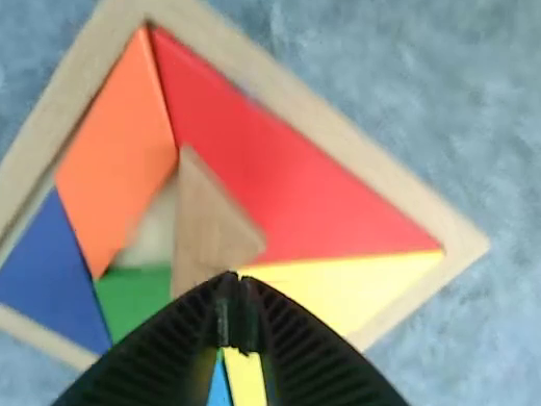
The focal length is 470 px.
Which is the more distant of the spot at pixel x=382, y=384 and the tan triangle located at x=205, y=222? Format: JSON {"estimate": "tan triangle located at x=205, y=222"}
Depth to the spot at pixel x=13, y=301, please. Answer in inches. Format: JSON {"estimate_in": 5.8}
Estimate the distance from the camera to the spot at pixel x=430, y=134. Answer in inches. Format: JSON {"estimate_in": 5.1}
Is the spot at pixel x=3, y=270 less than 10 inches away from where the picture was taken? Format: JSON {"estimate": true}
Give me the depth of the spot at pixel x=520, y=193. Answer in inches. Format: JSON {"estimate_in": 5.4}
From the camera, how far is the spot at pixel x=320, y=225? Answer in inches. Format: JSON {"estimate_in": 5.2}
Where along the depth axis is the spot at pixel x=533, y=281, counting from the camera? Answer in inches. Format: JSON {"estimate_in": 5.9}
